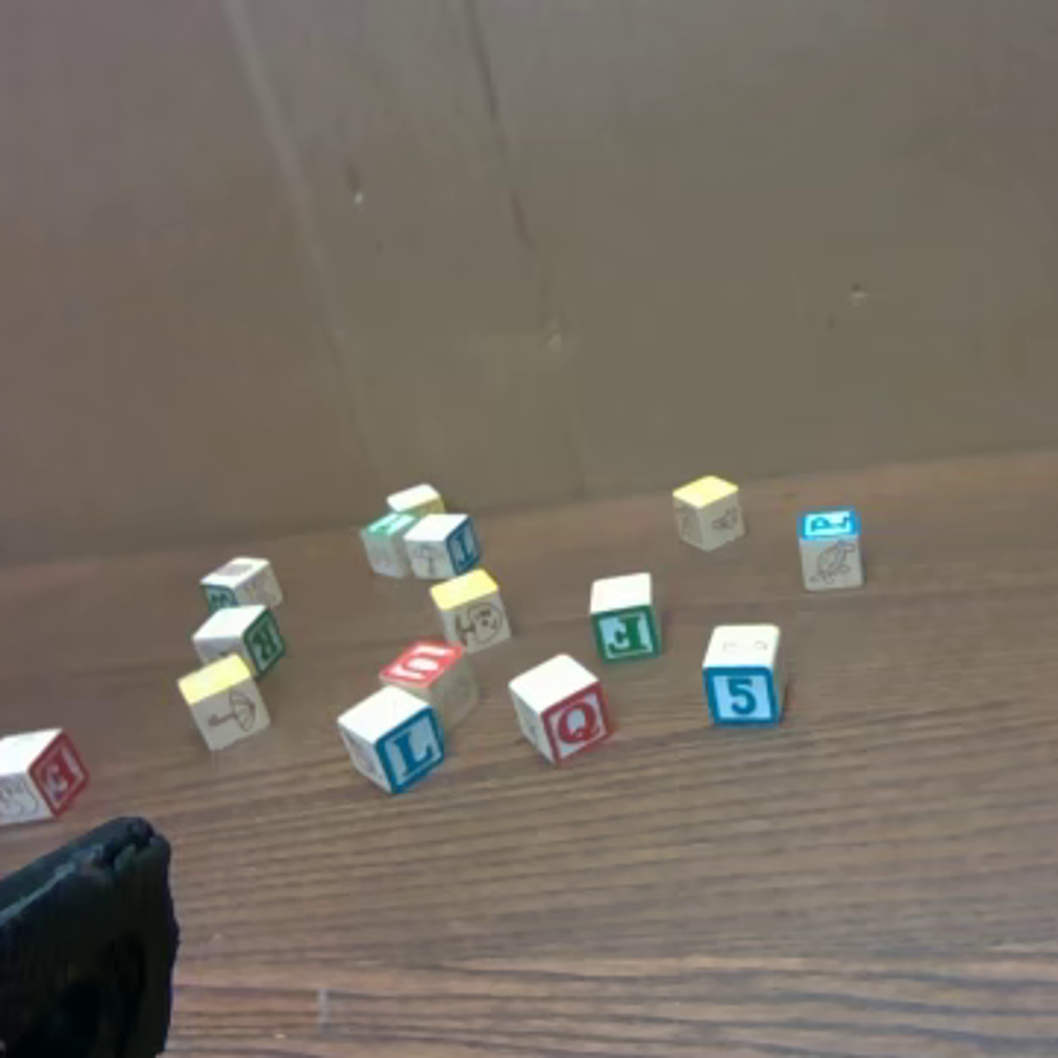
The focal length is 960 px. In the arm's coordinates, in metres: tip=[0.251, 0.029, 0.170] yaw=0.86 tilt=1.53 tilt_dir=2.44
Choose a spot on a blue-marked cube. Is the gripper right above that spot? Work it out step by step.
Blue-marked cube: pixel (747, 645)
Going straight down, the gripper lands: below the image
Gap right in the image ≈ 0.002 m
Gap up in the image ≈ 0.269 m
Image right, in the arm's axes = (cos(yaw), sin(yaw)) = (cos(0.86), sin(0.86)) = (0.652, 0.758)
Image up, in the arm's axes = (-sin(yaw), cos(yaw)) = (-0.758, 0.652)
Move = gap right × image right + gap up × image up = 0.002 × (0.652, 0.758) + 0.269 × (-0.758, 0.652) = (-0.203, 0.177) m
Target = tip + move = (0.251, 0.029) + (-0.203, 0.177) = (0.048, 0.206) m
Distance to move = √((-0.203)² + 0.177²) = 0.269 m
Lined up (within 0.02 m)? 0.269 ≥ 0.02, so no
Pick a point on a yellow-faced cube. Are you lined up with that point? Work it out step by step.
Yellow-faced cube: pixel (474, 615)
Going straight down, the gripper lands: below the image
Gap right in the image ≈ -0.135 m
Gap up in the image ≈ 0.345 m
Image right, in the arm's axes = (cos(yaw), sin(yaw)) = (cos(0.86), sin(0.86)) = (0.652, 0.758)
Image up, in the arm's axes = (-sin(yaw), cos(yaw)) = (-0.758, 0.652)
Move = gap right × image right + gap up × image up = -0.135 × (0.652, 0.758) + 0.345 × (-0.758, 0.652) = (-0.350, 0.123) m
Target = tip + move = (0.251, 0.029) + (-0.350, 0.123) = (-0.099, 0.152) m
Distance to move = √((-0.350)² + 0.123²) = 0.371 m
Lined up (within 0.02 m)? 0.371 ≥ 0.02, so no
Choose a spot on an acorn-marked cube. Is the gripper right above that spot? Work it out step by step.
Acorn-marked cube: pixel (27, 777)
Going straight down, the gripper lands: below the image
Gap right in the image ≈ -0.321 m
Gap up in the image ≈ 0.252 m
Image right, in the arm's axes = (cos(yaw), sin(yaw)) = (cos(0.86), sin(0.86)) = (0.652, 0.758)
Image up, in the arm's axes = (-sin(yaw), cos(yaw)) = (-0.758, 0.652)
Move = gap right × image right + gap up × image up = -0.321 × (0.652, 0.758) + 0.252 × (-0.758, 0.652) = (-0.400, -0.079) m
Target = tip + move = (0.251, 0.029) + (-0.400, -0.079) = (-0.149, -0.050) m
Distance to move = √((-0.400)² + (-0.079)²) = 0.408 m
Lined up (within 0.02 m)? 0.408 ≥ 0.02, so no
